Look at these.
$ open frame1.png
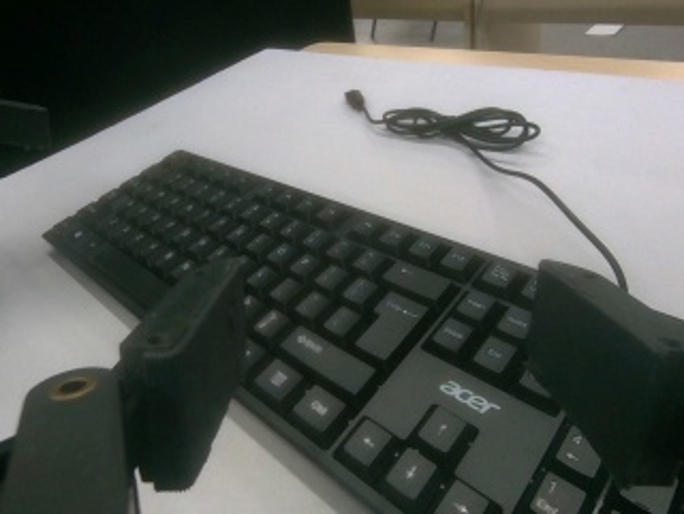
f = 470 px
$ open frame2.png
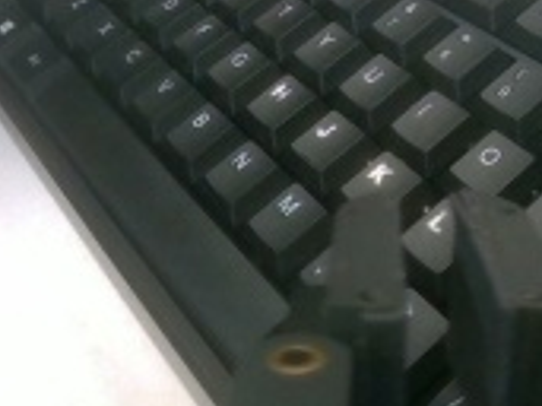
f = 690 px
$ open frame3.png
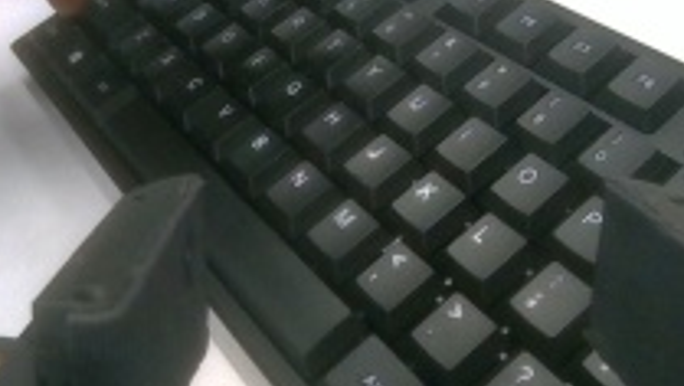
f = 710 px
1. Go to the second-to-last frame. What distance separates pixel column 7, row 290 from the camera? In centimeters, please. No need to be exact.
19 cm
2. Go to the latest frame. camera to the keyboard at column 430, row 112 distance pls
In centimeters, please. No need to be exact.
19 cm
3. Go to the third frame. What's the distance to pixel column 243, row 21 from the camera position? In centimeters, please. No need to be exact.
23 cm
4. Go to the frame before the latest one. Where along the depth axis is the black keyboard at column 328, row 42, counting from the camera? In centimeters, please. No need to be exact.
18 cm
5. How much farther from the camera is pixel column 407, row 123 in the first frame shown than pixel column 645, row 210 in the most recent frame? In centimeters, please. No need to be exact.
30 cm
